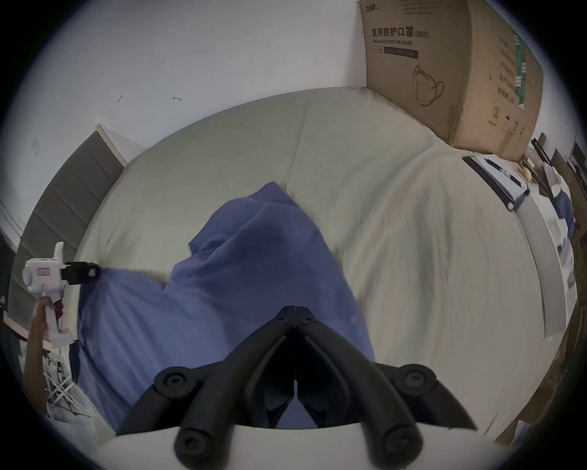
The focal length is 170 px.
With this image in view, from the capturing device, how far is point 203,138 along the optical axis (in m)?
0.459

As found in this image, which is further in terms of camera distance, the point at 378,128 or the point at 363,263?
the point at 378,128

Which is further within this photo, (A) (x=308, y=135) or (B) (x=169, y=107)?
(B) (x=169, y=107)

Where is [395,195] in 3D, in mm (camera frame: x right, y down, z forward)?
(139, -54, 207)

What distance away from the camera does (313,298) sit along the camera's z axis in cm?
16.2

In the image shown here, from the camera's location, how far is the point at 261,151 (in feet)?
1.072

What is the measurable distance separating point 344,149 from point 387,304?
0.263 meters

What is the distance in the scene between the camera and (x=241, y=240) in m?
0.192

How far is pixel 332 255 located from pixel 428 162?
0.865ft

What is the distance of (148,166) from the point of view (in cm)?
48.5

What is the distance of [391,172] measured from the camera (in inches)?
9.20

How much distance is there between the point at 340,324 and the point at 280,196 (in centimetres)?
17.1

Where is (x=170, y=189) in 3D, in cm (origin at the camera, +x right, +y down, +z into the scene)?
(-28.5, -10.7, 33.0)

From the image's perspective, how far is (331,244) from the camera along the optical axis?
18.8cm

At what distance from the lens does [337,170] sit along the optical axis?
25.4 centimetres

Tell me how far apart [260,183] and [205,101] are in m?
0.753

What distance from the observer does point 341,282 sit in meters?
0.163

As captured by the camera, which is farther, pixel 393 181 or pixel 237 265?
pixel 393 181

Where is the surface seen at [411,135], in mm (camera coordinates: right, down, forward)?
(271, -227, 295)

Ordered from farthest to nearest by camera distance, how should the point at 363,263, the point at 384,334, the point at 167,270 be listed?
the point at 167,270 → the point at 363,263 → the point at 384,334

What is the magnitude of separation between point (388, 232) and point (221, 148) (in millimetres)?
407

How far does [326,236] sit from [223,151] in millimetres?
334

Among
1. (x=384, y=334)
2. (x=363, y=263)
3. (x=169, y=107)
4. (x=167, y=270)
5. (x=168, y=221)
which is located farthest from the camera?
(x=169, y=107)
